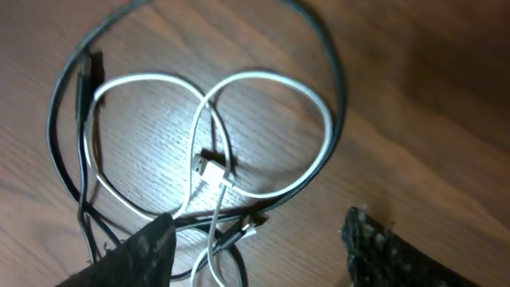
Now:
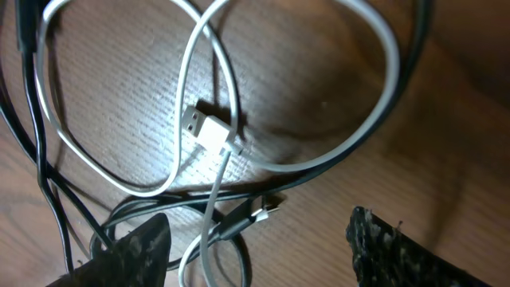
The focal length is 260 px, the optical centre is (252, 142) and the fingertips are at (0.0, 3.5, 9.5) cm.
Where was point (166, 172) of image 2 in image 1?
[178, 202]
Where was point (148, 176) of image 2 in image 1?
[164, 206]
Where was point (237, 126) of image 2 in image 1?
[230, 166]
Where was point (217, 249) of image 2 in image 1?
[219, 262]
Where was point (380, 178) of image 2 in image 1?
[332, 198]
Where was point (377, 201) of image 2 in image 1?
[332, 217]
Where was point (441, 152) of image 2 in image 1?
[370, 178]
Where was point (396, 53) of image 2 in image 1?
[329, 115]
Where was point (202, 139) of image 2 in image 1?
[205, 177]
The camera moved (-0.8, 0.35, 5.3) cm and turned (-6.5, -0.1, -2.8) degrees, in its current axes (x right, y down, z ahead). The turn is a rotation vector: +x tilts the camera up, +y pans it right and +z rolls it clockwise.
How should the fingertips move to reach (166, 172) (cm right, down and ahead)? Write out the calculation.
In image 1: (178, 202)
Lens distortion: small
With the camera's turn undone = (178, 202) rotated by (6.5, 0.1, 2.8) degrees = (178, 168)
Disparity in x = 178 - 166 = 12 px
Pixels from centre = 178 - 252 = -74 px
Depth = (focal length * move right - pixels from centre * move ahead) / disparity = (260 * (-0.8) - (-74) * 5.3) / 12 = (-208 - (-392.2)) / 12 = 184.2 / 12 = 15.3 cm
Right of the camera = (x - centre x) * depth / focal length = (166 - 252) * 15.3 / 260 = -5.1 cm
Down from the camera = (y - centre y) * depth / focal length = (172 - 142) * 15.3 / 260 = 1.8 cm
From the fingertips = (right, down, depth) - fingertips = (-5.1, 1.8, 15.3) - (0.0, 3.5, 9.5) = (-5.1, -1.7, 5.8) cm
Between the fingers? no
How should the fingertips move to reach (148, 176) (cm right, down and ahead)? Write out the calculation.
In image 1: (164, 206)
Lens distortion: small
With the camera's turn undone = (164, 206) rotated by (6.5, 0.1, 2.8) degrees = (164, 171)
Disparity in x = 164 - 148 = 16 px
Pixels from centre = 164 - 252 = -88 px
Depth = (focal length * move right - pixels from centre * move ahead) / disparity = (260 * (-0.8) - (-88) * 5.3) / 16 = (-208 - (-466.4)) / 16 = 258.4 / 16 = 16.1 cm
Right of the camera = (x - centre x) * depth / focal length = (148 - 252) * 16.1 / 260 = -6.4 cm
Down from the camera = (y - centre y) * depth / focal length = (176 - 142) * 16.1 / 260 = 2.1 cm
From the fingertips = (right, down, depth) - fingertips = (-6.4, 2.1, 16.1) - (0.0, 3.5, 9.5) = (-6.4, -1.4, 6.6) cm
Between the fingers? no
